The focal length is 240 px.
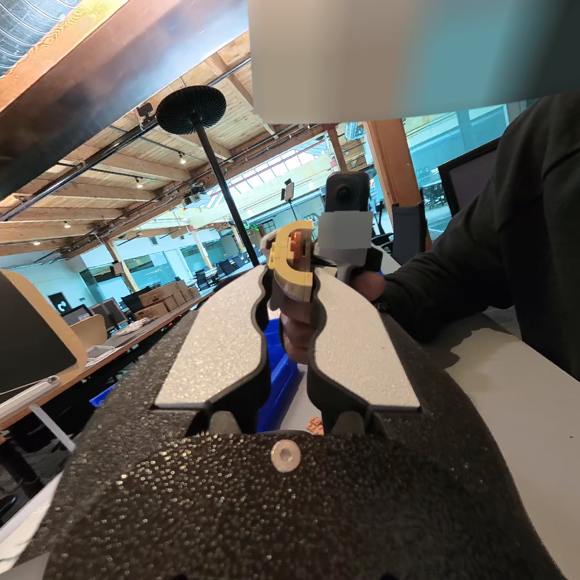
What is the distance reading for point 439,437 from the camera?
0.183ft

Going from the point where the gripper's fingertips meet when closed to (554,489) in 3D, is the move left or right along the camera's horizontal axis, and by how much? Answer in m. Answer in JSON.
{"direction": "right", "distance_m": 0.195}

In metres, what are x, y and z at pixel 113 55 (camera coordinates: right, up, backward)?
(-1.290, 1.714, -1.781)

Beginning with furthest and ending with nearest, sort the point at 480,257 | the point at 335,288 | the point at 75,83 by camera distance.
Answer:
the point at 75,83
the point at 480,257
the point at 335,288

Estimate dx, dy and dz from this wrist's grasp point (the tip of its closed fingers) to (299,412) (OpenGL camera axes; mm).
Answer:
(15, -188, -207)

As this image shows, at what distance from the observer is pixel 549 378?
0.850 ft

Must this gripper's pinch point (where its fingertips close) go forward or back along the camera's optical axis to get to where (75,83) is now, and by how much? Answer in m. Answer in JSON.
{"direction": "forward", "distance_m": 1.752}

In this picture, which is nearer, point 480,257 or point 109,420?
point 109,420

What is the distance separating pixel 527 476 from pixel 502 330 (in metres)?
0.22

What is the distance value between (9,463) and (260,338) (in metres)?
2.14

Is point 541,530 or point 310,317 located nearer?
point 310,317

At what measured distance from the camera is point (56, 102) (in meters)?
1.97

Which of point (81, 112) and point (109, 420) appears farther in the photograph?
point (81, 112)

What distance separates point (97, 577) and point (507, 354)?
413 mm

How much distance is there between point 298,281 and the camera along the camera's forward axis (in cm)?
11.6

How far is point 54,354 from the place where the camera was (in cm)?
42.4

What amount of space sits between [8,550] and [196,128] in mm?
1721

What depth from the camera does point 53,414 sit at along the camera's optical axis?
1.40m

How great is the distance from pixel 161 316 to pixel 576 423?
2.79 m

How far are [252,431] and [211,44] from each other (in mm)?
2311

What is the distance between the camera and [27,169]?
2.22 meters

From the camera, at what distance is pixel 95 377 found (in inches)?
62.63

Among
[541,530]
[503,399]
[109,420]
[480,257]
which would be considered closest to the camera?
[109,420]

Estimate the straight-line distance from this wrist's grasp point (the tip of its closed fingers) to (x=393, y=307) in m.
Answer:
0.24

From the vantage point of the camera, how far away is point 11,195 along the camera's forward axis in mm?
3981

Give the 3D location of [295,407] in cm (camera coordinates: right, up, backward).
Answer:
(0.8, -17.5, -36.3)

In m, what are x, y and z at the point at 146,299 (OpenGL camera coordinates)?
(-1.538, -0.099, -2.606)
